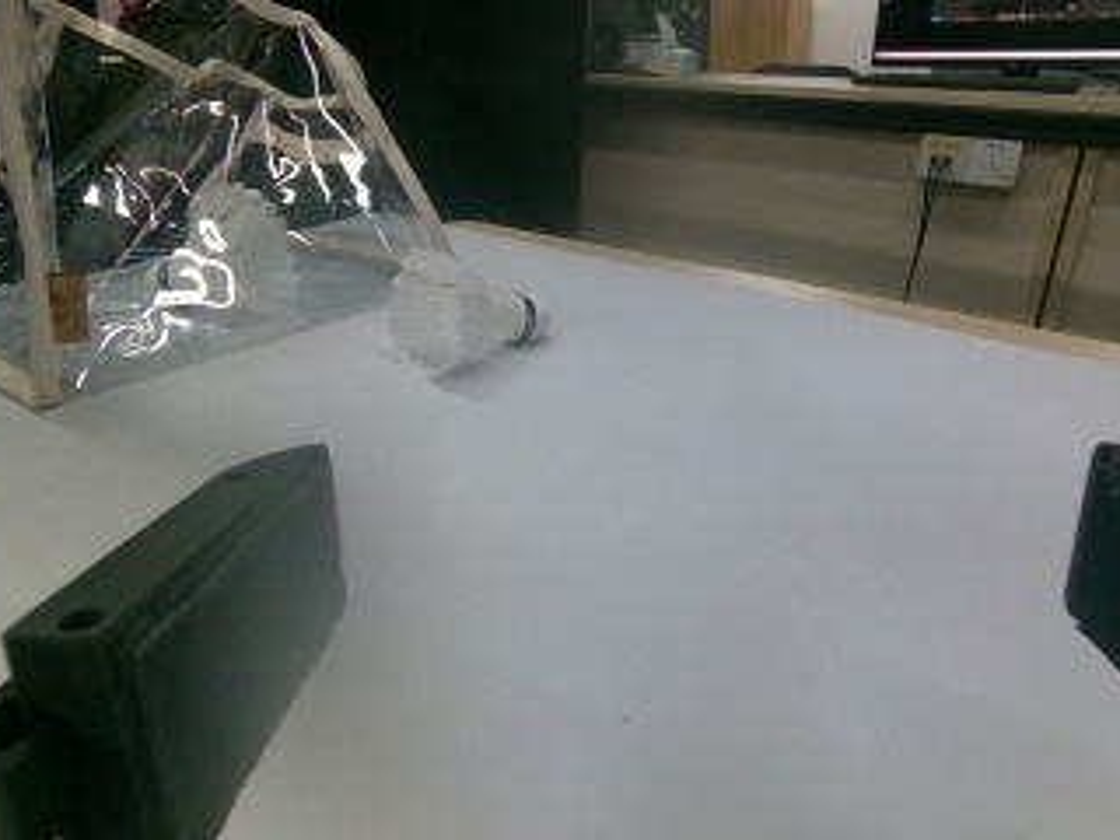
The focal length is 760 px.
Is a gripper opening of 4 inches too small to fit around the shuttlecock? no
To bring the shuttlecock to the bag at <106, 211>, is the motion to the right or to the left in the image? left
